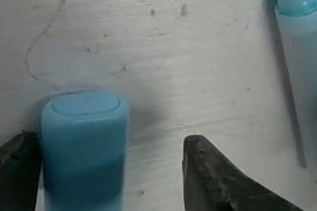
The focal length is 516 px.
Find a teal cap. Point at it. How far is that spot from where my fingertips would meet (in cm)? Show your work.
Where the fingertips would meet: pixel (107, 145), depth ≈ 14.9 cm
Teal cap: pixel (84, 176), depth ≈ 13.8 cm
Ahead = object depth − fingertip depth = 13.8 − 14.9 = -1.1 cm
Right of the fingertips ≈ -0.6 cm
Down from the fingertips ≈ 0.7 cm
Distance = √(ahead² + right² + down²) = √((-1.1)² + (-0.6)² + 0.7²) = 1.4 cm
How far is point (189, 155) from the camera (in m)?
0.13
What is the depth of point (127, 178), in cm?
17.0
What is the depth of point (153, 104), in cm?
15.9
